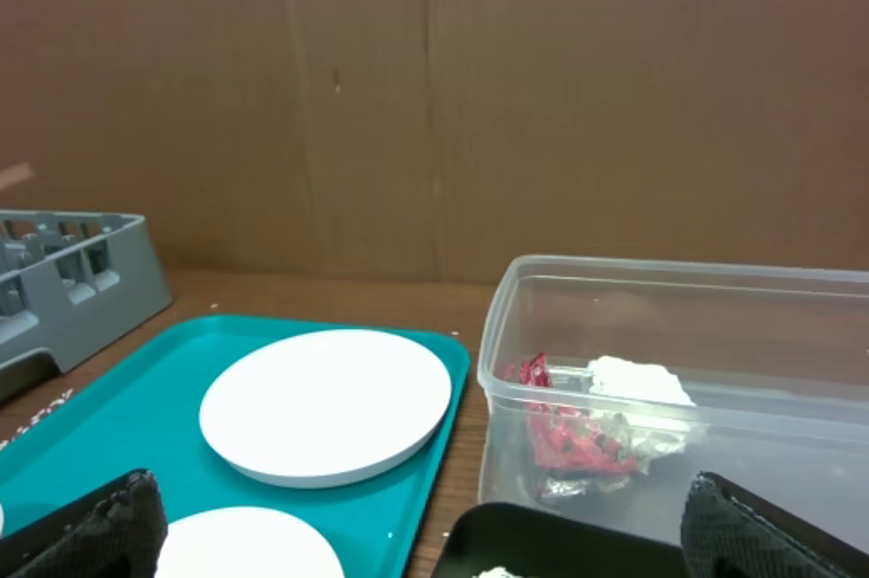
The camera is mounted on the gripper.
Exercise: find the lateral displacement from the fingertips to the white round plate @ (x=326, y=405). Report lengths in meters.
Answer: 0.074 m to the left
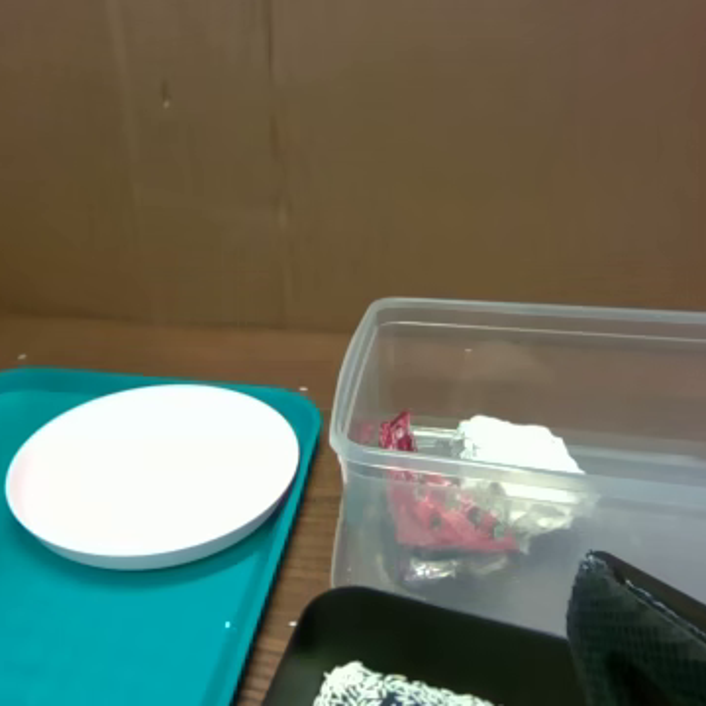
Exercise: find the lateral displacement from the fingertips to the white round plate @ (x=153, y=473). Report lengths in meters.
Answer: 0.074 m to the left
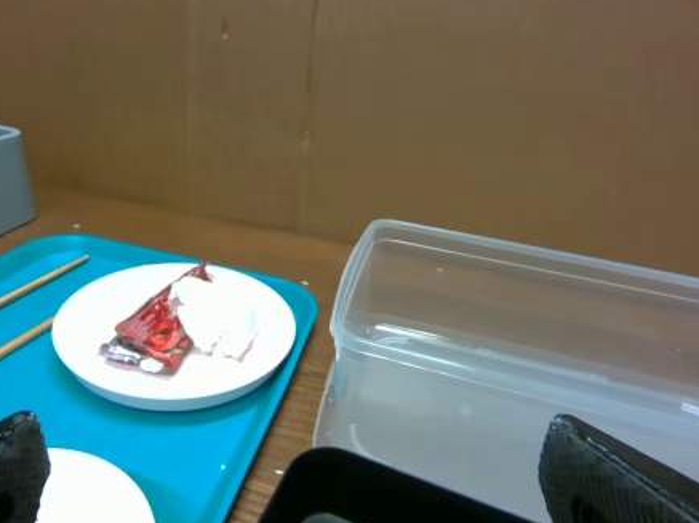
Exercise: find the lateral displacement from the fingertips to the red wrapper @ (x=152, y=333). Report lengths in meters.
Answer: 0.108 m to the left
